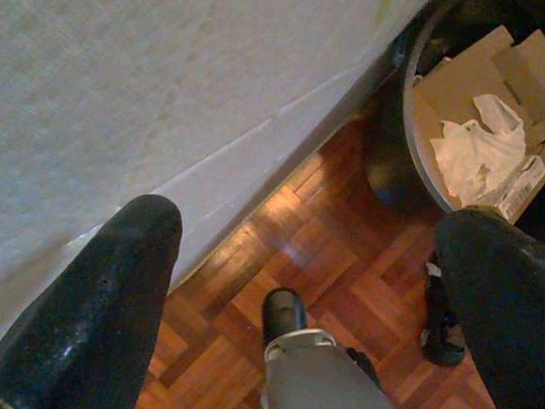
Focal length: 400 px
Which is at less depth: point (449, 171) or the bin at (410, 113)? the bin at (410, 113)
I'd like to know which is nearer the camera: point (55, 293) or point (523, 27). point (55, 293)
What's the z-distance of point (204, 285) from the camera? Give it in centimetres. 63.0 cm
